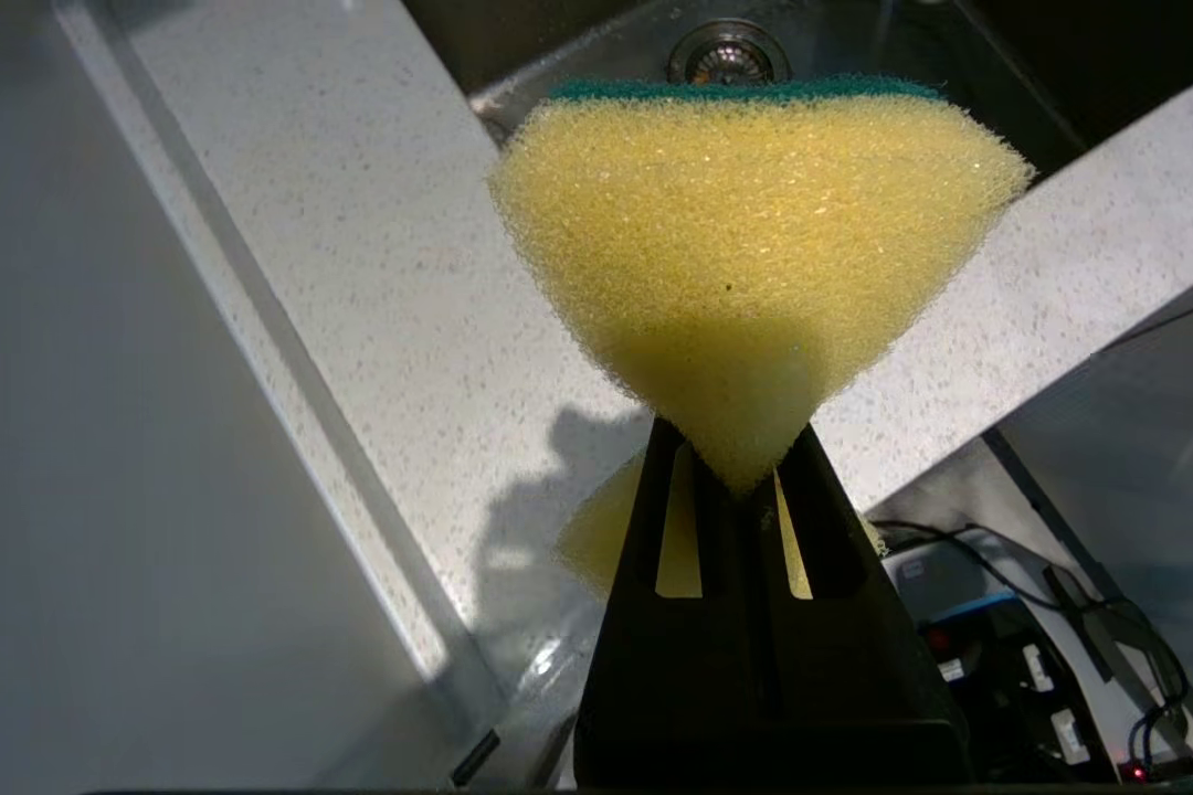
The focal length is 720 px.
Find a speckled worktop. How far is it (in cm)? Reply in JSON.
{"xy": [324, 242], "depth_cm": 40.7}
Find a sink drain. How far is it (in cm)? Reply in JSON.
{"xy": [728, 53], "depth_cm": 69.1}
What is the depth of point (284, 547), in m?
0.278
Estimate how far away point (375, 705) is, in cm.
27.2
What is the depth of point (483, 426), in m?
0.395
